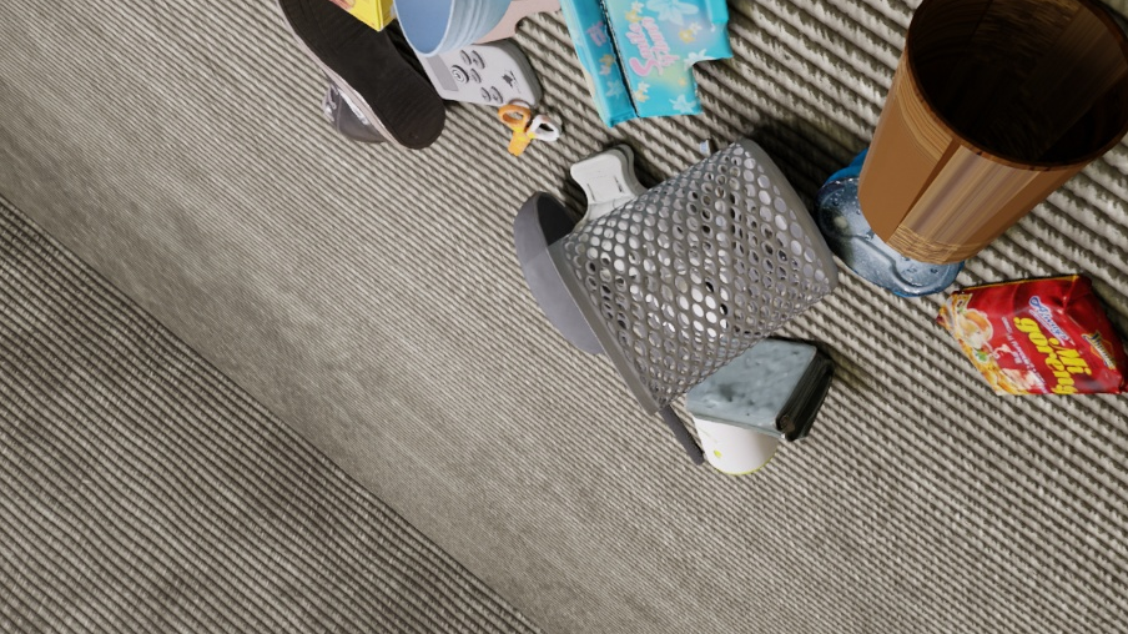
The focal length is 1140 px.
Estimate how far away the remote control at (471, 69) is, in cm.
110.9
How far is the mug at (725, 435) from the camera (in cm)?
121.7
